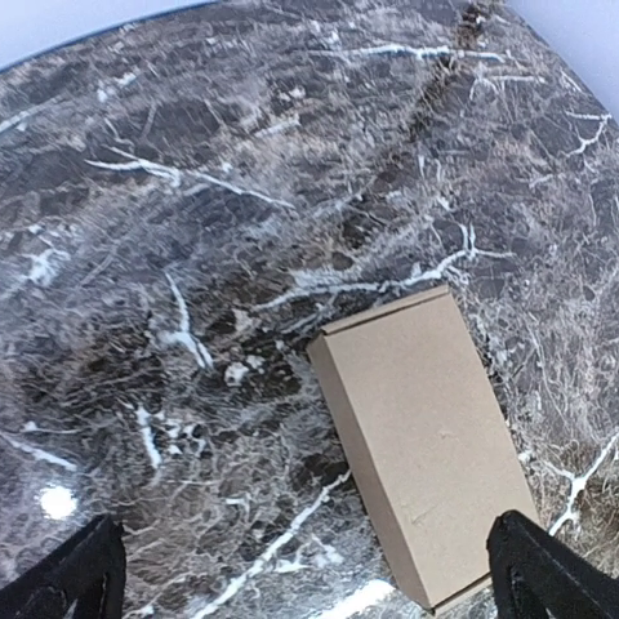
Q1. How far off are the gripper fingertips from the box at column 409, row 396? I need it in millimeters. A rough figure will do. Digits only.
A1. 161

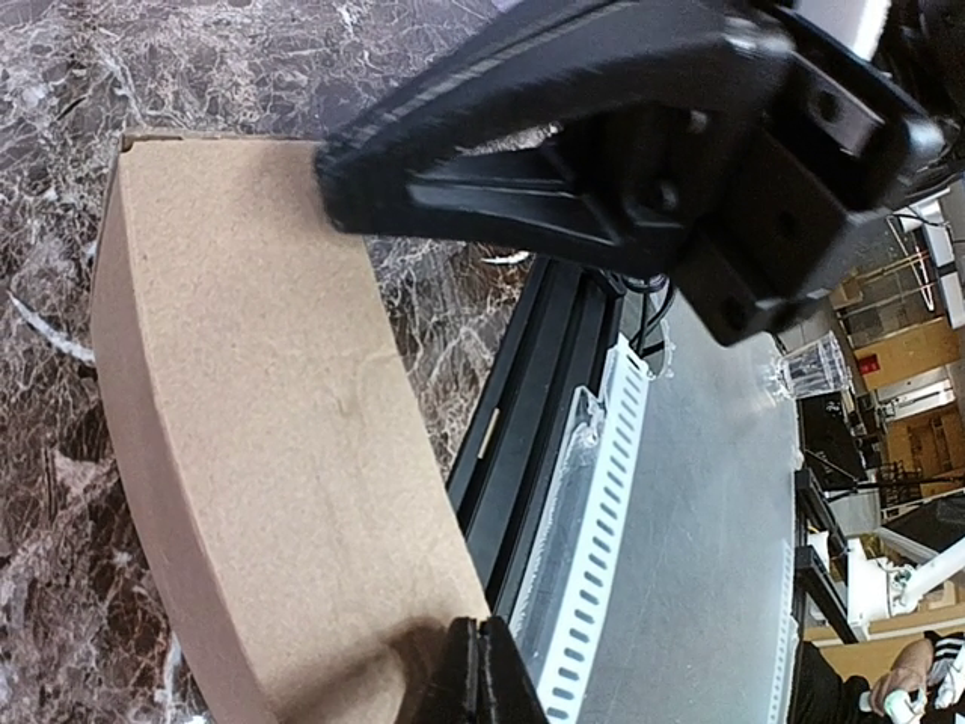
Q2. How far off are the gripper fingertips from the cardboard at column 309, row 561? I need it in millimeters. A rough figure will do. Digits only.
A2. 38

